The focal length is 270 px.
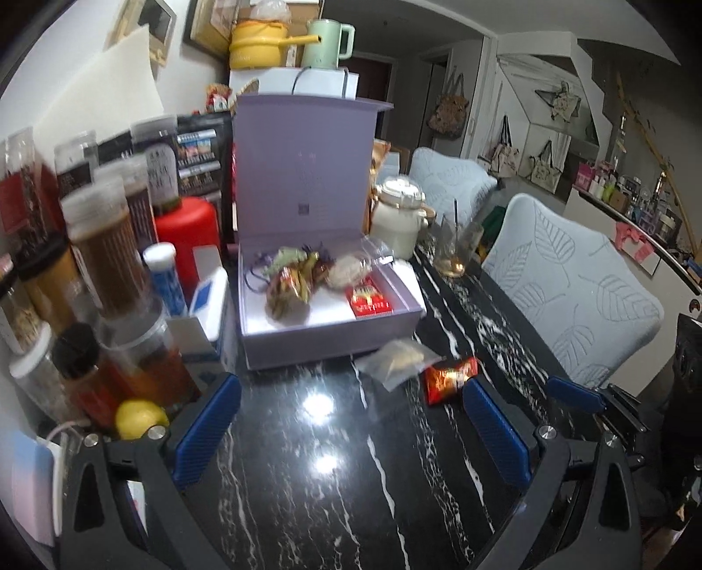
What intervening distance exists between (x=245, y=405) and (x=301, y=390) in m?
0.07

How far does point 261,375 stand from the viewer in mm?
289

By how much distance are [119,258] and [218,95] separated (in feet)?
2.57

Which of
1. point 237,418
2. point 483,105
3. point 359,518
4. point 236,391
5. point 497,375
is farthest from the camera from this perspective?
point 483,105

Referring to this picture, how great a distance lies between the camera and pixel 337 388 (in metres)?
0.29

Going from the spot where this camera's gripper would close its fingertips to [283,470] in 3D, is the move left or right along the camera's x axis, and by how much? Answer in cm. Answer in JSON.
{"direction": "left", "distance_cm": 6.2}

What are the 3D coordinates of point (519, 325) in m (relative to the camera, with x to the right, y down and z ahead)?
(0.313, 0.054, 0.424)

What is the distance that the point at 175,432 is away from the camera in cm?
6.5

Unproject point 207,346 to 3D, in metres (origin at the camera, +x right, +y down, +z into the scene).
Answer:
(-0.126, 0.044, 0.211)

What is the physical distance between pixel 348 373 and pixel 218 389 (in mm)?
230

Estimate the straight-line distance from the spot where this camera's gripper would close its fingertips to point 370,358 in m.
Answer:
0.17

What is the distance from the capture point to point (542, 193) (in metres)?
1.73

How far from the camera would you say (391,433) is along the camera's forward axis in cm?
25.4

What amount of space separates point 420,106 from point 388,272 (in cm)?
322.5

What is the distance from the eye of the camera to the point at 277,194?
39.5cm

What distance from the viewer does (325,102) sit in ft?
1.06

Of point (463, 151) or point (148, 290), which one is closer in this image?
point (148, 290)

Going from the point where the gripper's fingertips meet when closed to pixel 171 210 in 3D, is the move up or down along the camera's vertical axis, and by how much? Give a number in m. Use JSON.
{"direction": "up", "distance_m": 0.136}

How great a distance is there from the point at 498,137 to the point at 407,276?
2018 mm

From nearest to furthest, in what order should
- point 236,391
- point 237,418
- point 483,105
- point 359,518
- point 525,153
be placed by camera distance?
point 236,391
point 359,518
point 237,418
point 483,105
point 525,153

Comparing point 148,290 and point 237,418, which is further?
point 237,418

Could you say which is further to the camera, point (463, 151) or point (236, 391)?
point (463, 151)

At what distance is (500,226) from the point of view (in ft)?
6.07

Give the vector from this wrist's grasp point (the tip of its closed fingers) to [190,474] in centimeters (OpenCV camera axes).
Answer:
(-4.9, 2.1, -7.1)

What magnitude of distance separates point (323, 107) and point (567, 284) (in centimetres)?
55.5

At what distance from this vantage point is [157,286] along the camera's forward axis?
21.1 cm

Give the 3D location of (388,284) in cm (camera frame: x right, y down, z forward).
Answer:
(5.9, -1.9, 41.0)
